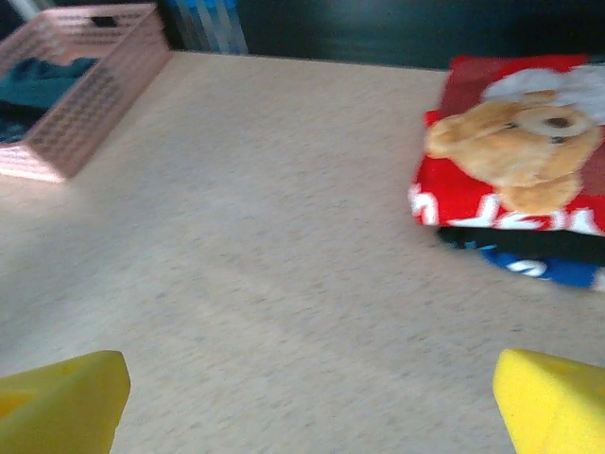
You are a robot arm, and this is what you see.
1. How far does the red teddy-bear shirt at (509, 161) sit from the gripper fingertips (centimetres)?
26.9 cm
